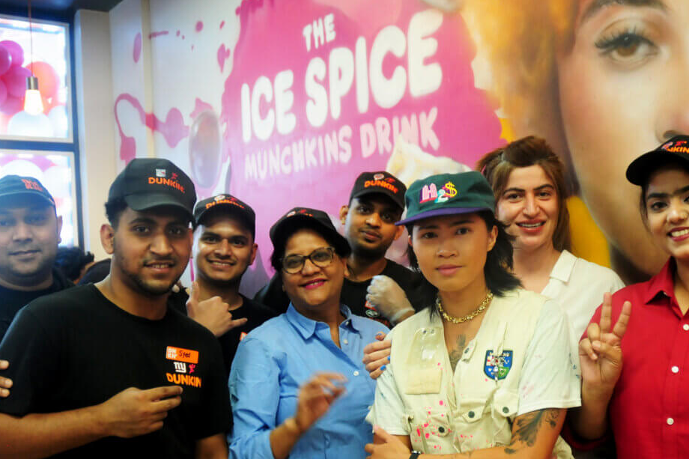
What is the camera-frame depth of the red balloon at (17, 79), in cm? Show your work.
Edges: (18, 65), (10, 96)
Actual size across the view ≈ 30.4 cm
Size in the image = √((18 − 10)² + (96 − 65)²) = 32 px
Focal length ≈ 670 px
Depth = focal length × actual size ÷ size in the image = 670 × 30.4 ÷ 32 = 636.5 cm
